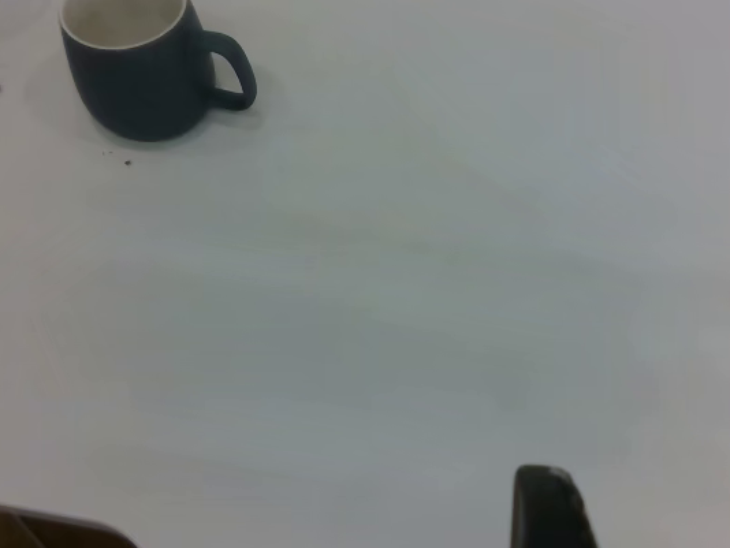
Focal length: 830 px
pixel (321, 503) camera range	459 mm
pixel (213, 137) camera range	592 mm
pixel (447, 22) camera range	643 mm
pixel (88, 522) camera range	458 mm
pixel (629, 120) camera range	591 mm
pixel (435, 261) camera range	537 mm
